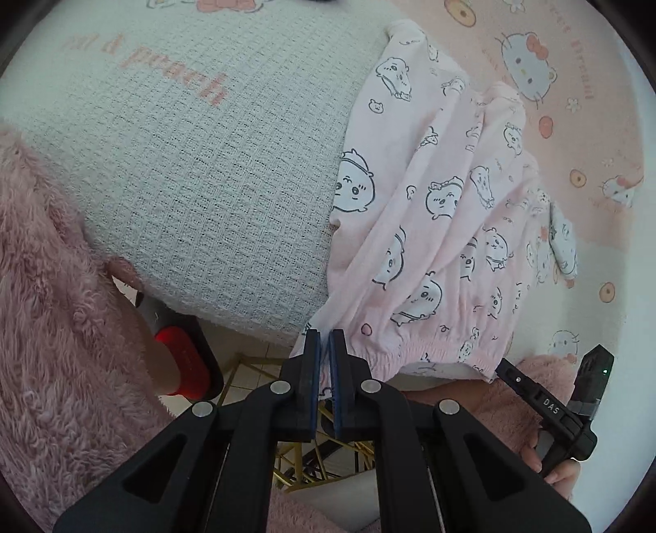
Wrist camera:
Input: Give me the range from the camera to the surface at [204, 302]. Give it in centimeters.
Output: 12.2
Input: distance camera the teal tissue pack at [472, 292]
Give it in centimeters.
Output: teal tissue pack not visible
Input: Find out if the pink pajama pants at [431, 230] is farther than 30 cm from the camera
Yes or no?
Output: no
